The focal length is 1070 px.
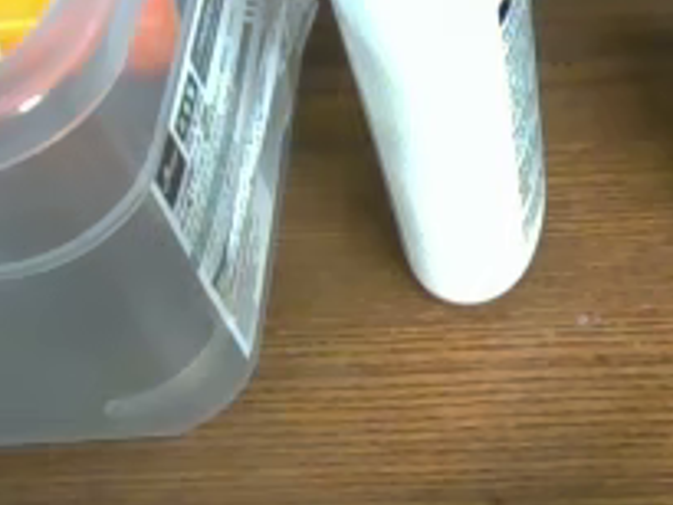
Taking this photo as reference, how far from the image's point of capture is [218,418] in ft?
0.703

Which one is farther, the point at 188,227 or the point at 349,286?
the point at 349,286

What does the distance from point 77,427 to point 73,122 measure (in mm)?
95

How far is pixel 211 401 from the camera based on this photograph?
0.210 meters

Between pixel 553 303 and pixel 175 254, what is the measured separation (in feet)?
0.259

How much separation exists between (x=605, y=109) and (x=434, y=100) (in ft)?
0.281

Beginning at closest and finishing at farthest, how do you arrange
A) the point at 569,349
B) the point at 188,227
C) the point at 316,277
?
the point at 188,227 → the point at 569,349 → the point at 316,277

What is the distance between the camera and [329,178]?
242mm

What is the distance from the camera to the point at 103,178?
0.481 feet

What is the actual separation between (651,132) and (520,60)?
0.243 feet

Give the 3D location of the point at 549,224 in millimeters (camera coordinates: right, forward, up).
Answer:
(46, 222, 6)

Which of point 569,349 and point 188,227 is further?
point 569,349

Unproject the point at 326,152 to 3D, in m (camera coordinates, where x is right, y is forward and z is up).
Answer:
(-0.001, 0.246, 0.022)

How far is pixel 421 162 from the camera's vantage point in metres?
0.177

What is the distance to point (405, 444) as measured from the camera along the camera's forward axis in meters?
0.202

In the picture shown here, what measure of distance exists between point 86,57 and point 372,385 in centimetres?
9.7

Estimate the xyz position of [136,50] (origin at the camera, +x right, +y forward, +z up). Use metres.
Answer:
(-0.024, 0.145, 0.026)

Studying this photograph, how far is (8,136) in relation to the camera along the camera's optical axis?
0.133 m

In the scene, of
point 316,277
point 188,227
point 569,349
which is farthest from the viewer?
point 316,277

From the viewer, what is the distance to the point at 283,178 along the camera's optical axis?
0.244 meters

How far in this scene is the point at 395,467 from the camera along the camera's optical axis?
0.200 metres

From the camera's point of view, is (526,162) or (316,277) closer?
(526,162)

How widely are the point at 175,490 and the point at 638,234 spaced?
10.5 centimetres
